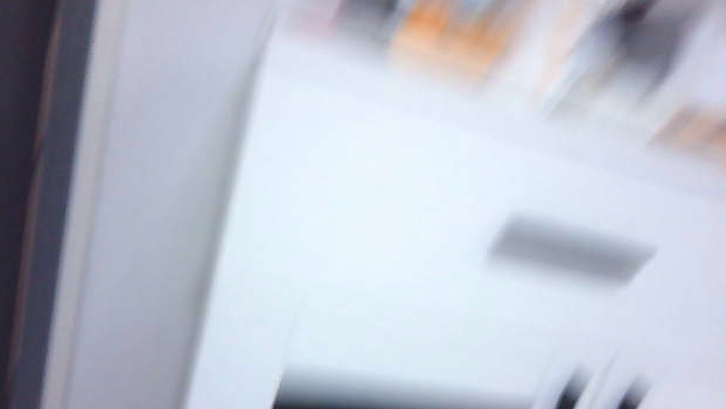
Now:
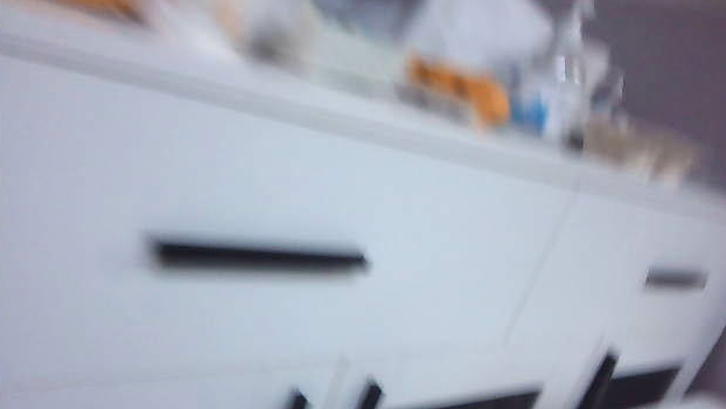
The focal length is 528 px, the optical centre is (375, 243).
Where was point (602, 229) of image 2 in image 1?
out of view
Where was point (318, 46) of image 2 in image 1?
[597, 105]
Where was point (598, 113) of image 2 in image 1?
out of view
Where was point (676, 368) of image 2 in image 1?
out of view
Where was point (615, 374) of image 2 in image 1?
out of view
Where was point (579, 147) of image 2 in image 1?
out of view
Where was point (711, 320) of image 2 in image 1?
out of view
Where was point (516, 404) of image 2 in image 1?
out of view
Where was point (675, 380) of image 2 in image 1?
out of view
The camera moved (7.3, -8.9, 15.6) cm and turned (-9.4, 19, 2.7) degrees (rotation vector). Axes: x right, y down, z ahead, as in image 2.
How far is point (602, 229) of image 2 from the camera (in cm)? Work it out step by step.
Match in image 1: out of view, so can't triangulate
Depth by eye ≈ 55.3 cm
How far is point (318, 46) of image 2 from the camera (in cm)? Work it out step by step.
Match in image 1: (597, 105)
Lens distortion: small
With the camera's turn undone = (597, 105) rotated by (9.4, -19, -2.7) degrees = (408, 15)
Disparity in x = 408 - 318 = 90 px
Pixels from centre = 408 - 375 = 33 px
Depth = (focal length * move right - pixels from centre * move ahead) / disparity = (528 * 7.3 - 33 * 15.6) / 90 = (3854.4 - 514.8) / 90 = 3339.6 / 90 = 37.1 cm
